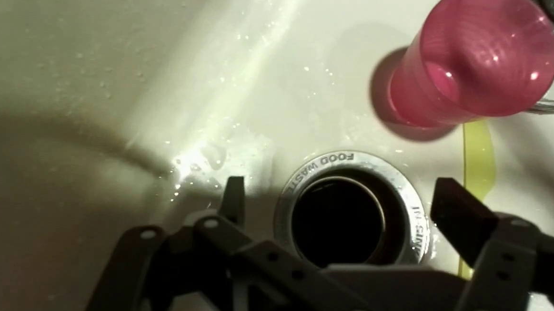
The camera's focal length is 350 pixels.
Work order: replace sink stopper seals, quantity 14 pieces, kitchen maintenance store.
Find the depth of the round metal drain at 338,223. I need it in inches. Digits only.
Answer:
10.2
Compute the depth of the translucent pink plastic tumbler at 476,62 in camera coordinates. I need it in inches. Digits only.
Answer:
9.8
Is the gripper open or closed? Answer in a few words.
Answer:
It is open.
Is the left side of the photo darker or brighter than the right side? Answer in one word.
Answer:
Darker
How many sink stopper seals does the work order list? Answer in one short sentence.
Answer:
The work order lists 14 pieces.
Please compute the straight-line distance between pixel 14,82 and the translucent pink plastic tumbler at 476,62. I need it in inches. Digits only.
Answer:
13.3
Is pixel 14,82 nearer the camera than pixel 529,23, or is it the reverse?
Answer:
pixel 529,23
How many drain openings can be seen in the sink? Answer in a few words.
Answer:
Just one.
